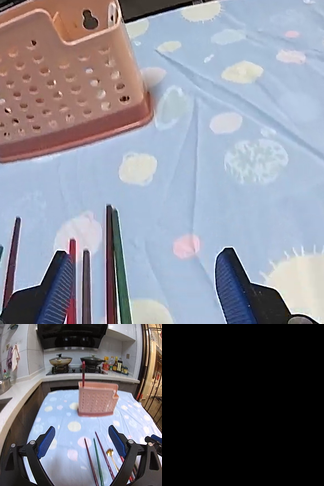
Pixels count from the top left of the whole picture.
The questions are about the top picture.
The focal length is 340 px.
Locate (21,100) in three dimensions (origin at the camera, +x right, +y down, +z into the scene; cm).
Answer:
(-13.3, -6.0, 30.7)

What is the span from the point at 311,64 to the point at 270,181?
0.172 meters

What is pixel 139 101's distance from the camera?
13.03 inches

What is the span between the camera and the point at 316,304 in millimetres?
173

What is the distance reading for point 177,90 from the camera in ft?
1.211

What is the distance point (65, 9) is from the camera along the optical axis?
1.012 ft

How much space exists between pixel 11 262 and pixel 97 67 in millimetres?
183

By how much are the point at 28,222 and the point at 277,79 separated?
0.277 metres

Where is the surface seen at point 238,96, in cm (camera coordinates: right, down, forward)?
(7.5, -6.4, 33.1)

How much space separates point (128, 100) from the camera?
326 millimetres

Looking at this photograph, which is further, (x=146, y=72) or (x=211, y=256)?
(x=146, y=72)

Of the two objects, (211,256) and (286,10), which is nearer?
(211,256)

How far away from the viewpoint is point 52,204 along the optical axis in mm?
291

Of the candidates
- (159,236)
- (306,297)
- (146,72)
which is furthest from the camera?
(146,72)

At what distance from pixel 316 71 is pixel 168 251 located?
245 mm

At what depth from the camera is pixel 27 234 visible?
0.274 metres

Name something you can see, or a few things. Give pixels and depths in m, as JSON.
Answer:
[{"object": "pink caddy", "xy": [53, 78], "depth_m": 0.295}]

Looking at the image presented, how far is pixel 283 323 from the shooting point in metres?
0.077
